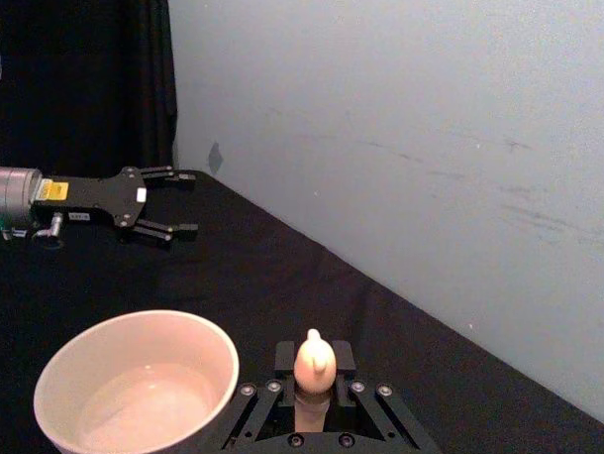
Input: How far away from the viewer does point x=140, y=344 sit?
A: 171 mm B: 321 mm
Output: B
Input: So is point x=289, y=63 further from the camera than 430 mm, would you say?
A: Yes B: No
Output: A
Input: Work out how far point x=312, y=290 is from the camera's viewpoint.
A: 256 mm B: 501 mm
Output: B
Input: Guess how far point x=253, y=192 is from the lens.
A: 764 mm B: 318 mm C: 493 mm D: 205 mm
Output: A
